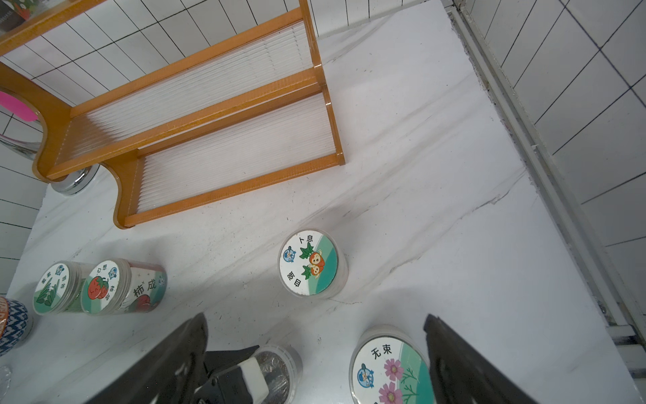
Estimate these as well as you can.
Estimate the distance between the camera and the tub located at 279,367. Give it in centimetres. Digits only.
27.0

How much distance separates the camera from the shelf located at 227,101 (centimetres)? Digits only.
32.7

Of the point at 468,72 and the point at 120,383, which sits deeper in the scene?
point at 468,72

Of the point at 412,181 and the point at 148,197, which one is farther from the camera?
point at 148,197

Estimate the distance between the camera and the point at 365,181. Give it in centimetres. Digits only.
39.4

Give me the depth of the point at 49,109. Give it in centimetres. Digits only.
39.9

Quick one: depth of the point at 411,182 (centimetres)? Digits only.
37.2

Tell me how far it is between the tub located at 279,367 and the shelf located at 227,101. Give it in centimetres. Digits only.
33.6

